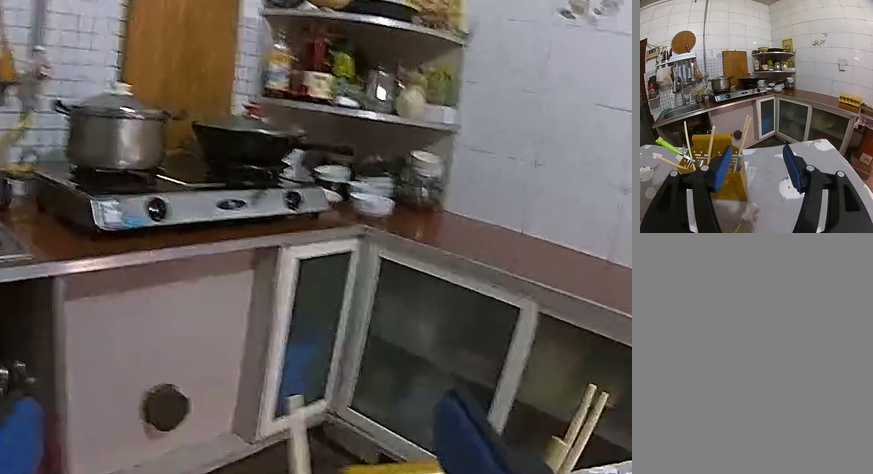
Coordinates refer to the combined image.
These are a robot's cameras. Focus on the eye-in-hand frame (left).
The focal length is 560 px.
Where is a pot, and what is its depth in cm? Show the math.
Position in the image: (112, 136)
Edges: (69, 127), (164, 127)
Size in pixels = 164 − 69 = 95 px
True size ≈ 22.1 cm
Distance = focal length × true size / size in pixels = 560 × 22.1 / 95 = 130.3 cm
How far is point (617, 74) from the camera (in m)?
1.41
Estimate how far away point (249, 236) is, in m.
1.30
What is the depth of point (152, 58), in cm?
160.5
